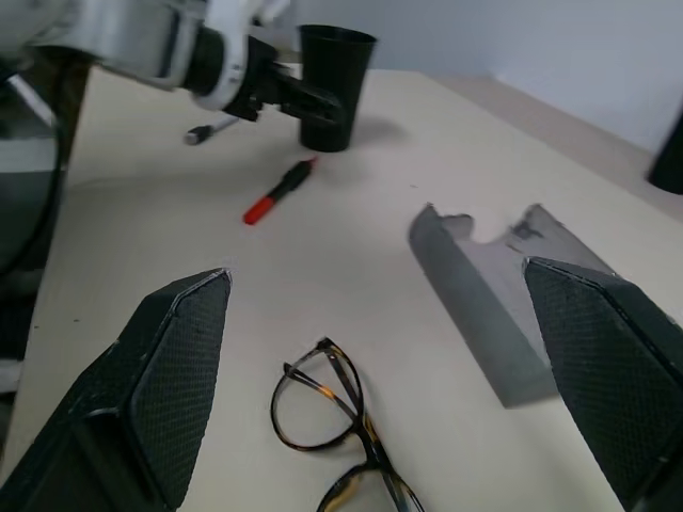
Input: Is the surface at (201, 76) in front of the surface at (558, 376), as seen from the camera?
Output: No
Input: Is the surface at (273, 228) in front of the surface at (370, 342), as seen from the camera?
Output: No
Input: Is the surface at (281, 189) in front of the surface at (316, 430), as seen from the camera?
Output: No
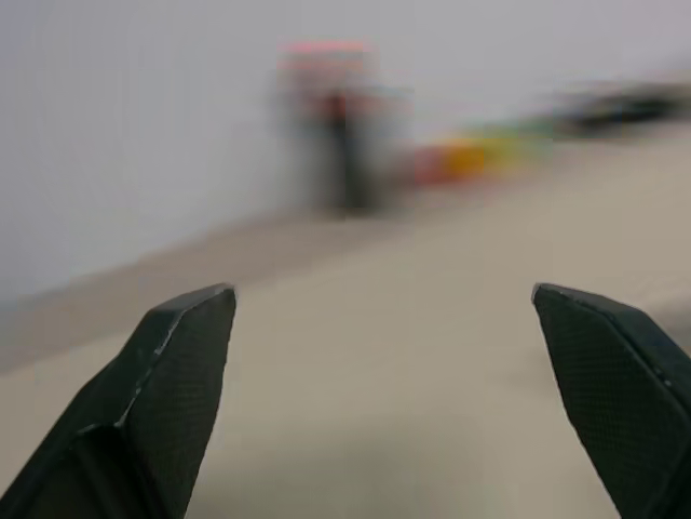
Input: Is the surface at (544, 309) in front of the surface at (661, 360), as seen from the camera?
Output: No
